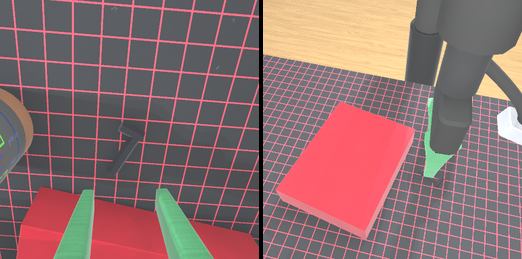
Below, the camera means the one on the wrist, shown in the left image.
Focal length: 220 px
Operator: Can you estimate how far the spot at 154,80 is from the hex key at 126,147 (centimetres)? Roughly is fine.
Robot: 5cm.
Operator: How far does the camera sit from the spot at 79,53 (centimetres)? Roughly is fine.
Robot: 14cm.
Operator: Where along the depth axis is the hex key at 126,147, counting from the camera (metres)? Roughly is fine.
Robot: 0.16m.
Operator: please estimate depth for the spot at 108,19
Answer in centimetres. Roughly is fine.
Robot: 13cm.
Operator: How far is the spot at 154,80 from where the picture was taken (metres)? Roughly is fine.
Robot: 0.15m.
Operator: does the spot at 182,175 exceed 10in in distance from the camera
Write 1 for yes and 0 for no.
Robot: 0
